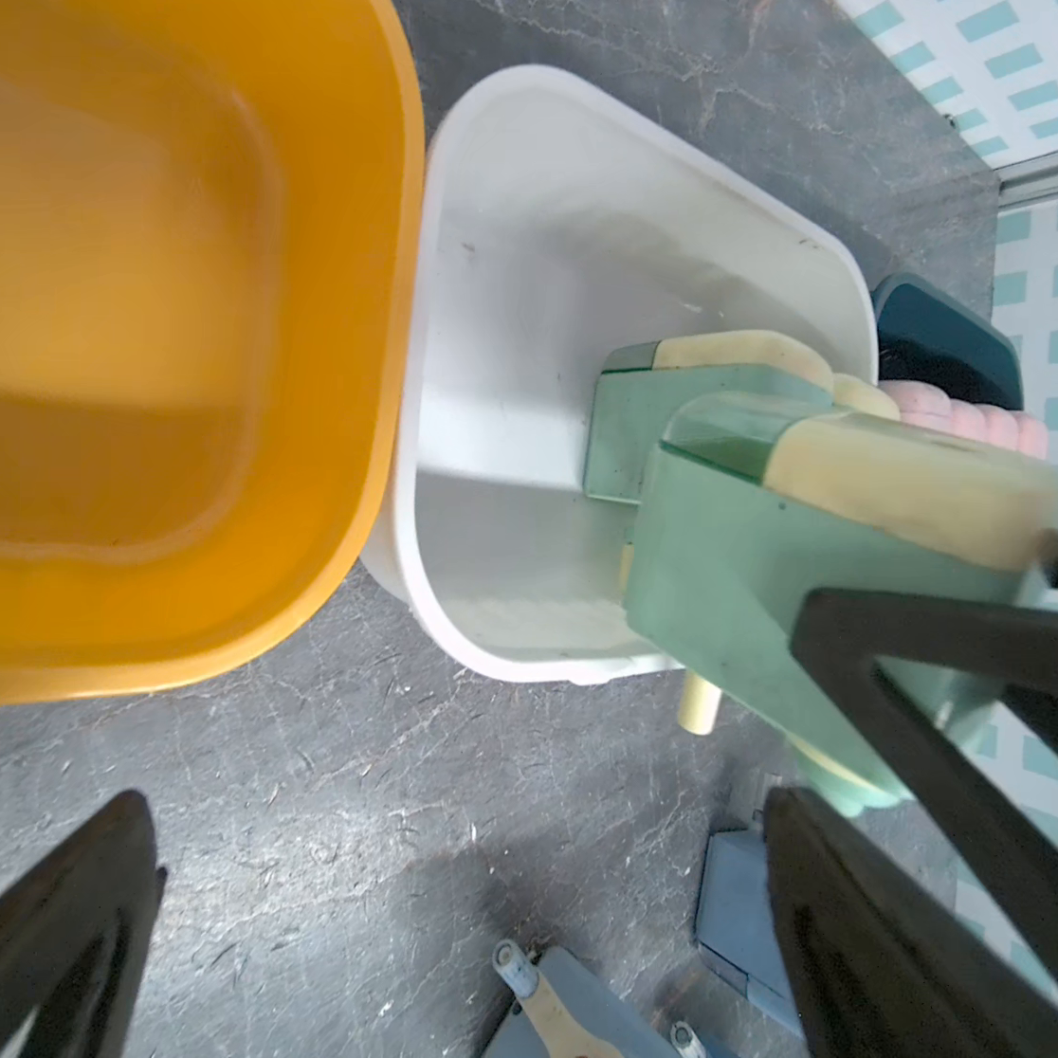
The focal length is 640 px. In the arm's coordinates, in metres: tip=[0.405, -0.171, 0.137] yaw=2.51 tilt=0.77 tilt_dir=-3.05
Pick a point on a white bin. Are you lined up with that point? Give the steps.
White bin: pixel (599, 242)
Where the gripper would land if it went straight down: (219, 654)
Offset right in the image ≈ 0.148 m
Offset up in the image ≈ 0.140 m
Image right, in the arm's axes = (cos(yaw), sin(yaw)) = (cos(2.51), sin(2.51)) = (-0.807, 0.590)
Image up, in the arm's axes = (-sin(yaw), cos(yaw)) = (-0.590, -0.807)
Move = offset right × image right + offset up × image up = 0.148 × (-0.807, 0.590) + 0.140 × (-0.590, -0.807) = (-0.202, -0.026) m
New position = tip + move = (0.405, -0.171) + (-0.202, -0.026) = (0.203, -0.197) m
Distance to move = √((-0.202)² + (-0.026)²) = 0.204 m
Lined up (within 0.02 m)? 0.204 ≥ 0.02, so no
